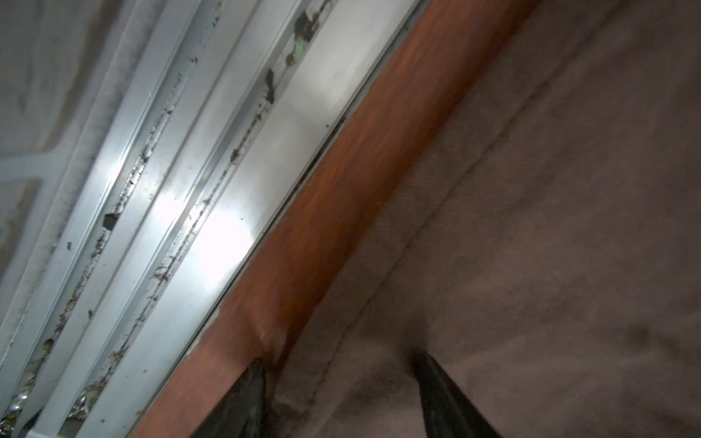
(1) What's the camera depth reading for the cloth at column 575, row 169? Report lengths in cm.
Solution: That's 7.5 centimetres.
(2) Alignment to the cloth at column 575, row 169, two components please: lateral and vertical. Report lengths in cm.
Solution: Move 7.1 centimetres right and 6.8 centimetres up to align with the cloth at column 575, row 169.
